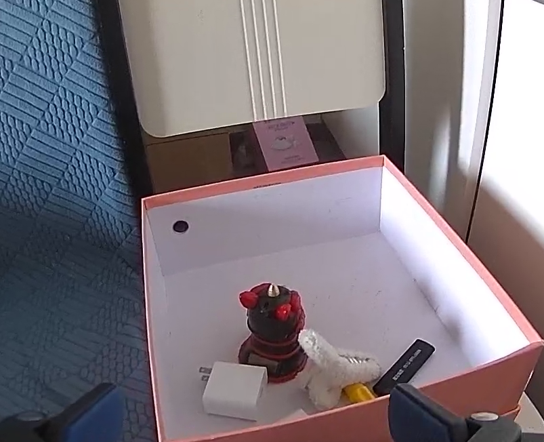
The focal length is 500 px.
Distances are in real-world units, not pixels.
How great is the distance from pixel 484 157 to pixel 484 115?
2.26 inches

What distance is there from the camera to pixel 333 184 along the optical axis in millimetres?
604

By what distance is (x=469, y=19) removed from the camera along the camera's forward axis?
581 millimetres

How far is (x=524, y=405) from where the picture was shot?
16.61 inches

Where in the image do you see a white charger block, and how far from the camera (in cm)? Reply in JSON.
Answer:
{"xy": [236, 390], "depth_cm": 43.6}

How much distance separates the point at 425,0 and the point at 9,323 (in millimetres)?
739

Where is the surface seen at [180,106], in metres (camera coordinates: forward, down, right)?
(0.540, -0.129, -0.100)

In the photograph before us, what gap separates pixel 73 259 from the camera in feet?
2.072

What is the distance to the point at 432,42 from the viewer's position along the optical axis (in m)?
0.683

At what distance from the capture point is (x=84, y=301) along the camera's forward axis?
0.624 metres

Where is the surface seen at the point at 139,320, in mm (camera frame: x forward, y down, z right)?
(592, 120, -162)

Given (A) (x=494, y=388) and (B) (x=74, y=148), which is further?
(B) (x=74, y=148)

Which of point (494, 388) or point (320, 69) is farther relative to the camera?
point (320, 69)

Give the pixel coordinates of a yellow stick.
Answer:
[361, 390]

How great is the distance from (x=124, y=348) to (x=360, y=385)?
0.925ft

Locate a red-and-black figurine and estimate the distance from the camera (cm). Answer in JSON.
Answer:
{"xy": [273, 337], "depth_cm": 45.6}

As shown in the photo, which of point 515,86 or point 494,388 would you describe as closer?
point 494,388

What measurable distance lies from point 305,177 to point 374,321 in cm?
18.7

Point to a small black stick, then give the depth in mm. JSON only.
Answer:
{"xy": [406, 364], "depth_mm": 451}

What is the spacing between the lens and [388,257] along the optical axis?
61.6cm

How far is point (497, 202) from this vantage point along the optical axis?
0.611m

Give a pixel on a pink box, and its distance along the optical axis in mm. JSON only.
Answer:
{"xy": [452, 388], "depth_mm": 340}
